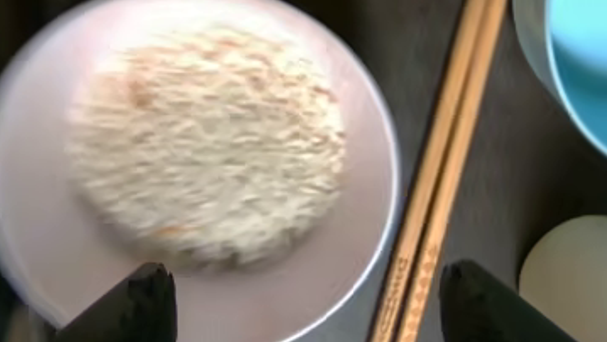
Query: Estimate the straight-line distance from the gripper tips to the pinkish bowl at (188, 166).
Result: ~0.114 meters.
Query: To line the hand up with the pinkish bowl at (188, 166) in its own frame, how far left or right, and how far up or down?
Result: 0.042 meters to the left; 0.040 meters down.
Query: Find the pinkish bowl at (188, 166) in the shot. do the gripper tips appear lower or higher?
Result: Lower.
